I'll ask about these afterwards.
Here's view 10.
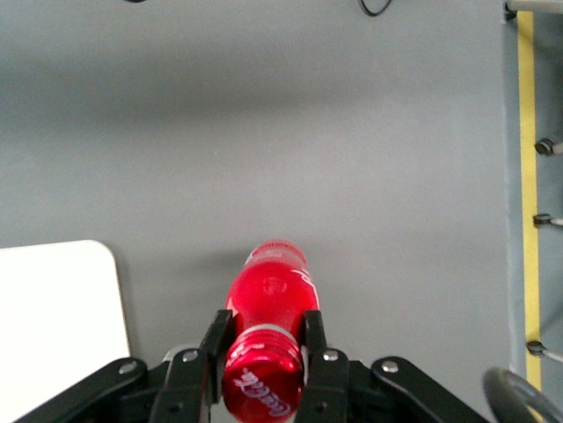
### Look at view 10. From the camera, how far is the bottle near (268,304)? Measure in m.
0.157 m

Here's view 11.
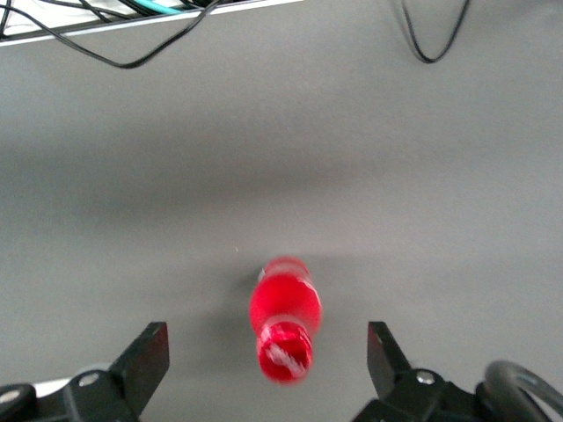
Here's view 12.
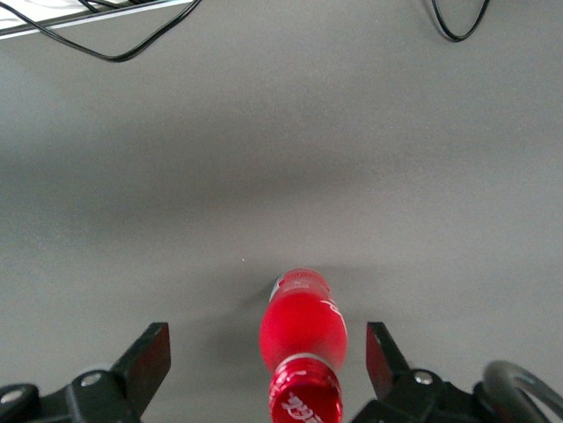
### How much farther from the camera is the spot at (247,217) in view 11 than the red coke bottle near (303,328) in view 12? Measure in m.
0.178 m

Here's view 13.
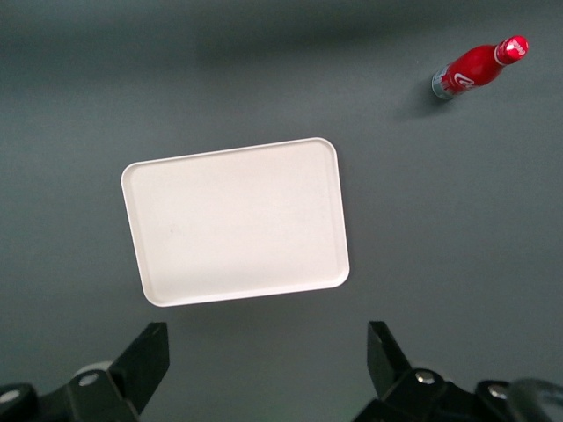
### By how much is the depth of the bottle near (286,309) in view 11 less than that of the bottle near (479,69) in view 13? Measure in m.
0.233 m

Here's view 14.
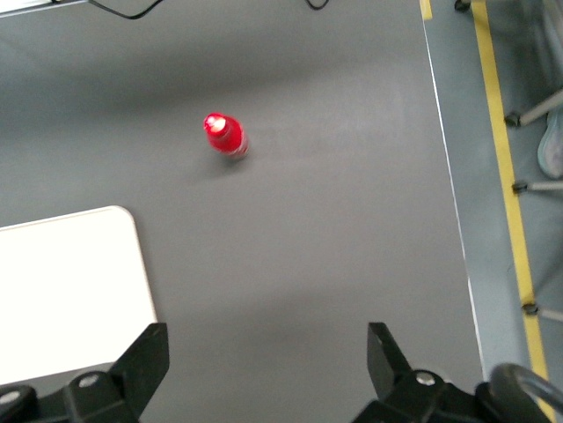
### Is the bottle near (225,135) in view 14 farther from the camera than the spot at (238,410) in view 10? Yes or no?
Yes

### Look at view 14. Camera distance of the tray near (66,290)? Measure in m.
0.590 m

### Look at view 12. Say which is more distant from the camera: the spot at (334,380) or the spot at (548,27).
The spot at (548,27)

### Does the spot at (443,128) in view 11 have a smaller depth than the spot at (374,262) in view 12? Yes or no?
No

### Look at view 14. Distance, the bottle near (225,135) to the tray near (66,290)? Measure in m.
0.423 m

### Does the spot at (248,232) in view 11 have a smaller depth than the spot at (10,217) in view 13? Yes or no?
Yes

